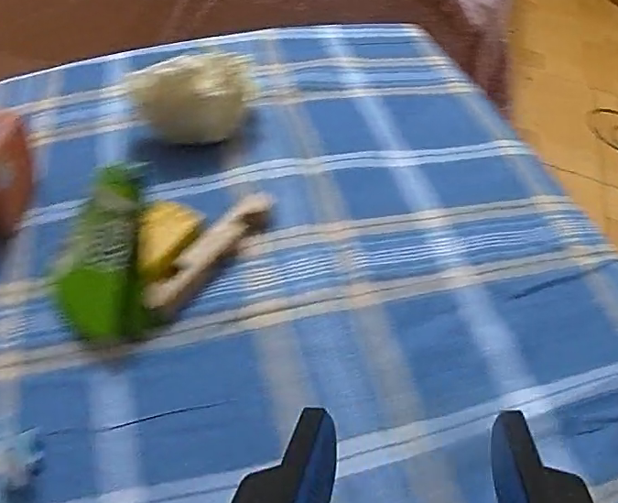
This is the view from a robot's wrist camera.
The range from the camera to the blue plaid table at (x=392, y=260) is 25 centimeters.
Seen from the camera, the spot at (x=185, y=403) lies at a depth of 20 centimeters.
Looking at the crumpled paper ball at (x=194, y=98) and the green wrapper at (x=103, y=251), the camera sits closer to the green wrapper.
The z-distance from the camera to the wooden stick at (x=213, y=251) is 23 centimeters.
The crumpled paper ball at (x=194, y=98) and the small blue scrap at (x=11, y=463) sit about 19 centimeters from each other.
